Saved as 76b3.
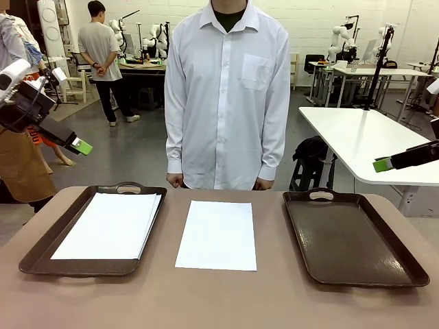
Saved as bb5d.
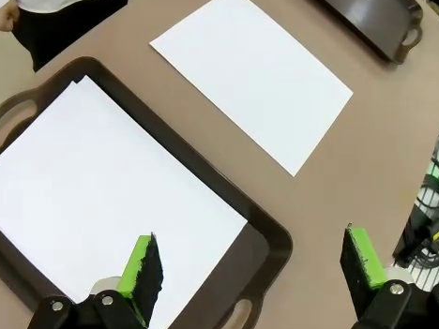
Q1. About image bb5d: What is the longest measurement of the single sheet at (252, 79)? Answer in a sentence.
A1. At its longest, the single sheet at (252, 79) measures roughly 296 millimetres.

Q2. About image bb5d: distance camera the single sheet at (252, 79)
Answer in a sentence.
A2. The single sheet at (252, 79) is at a depth of 525 millimetres.

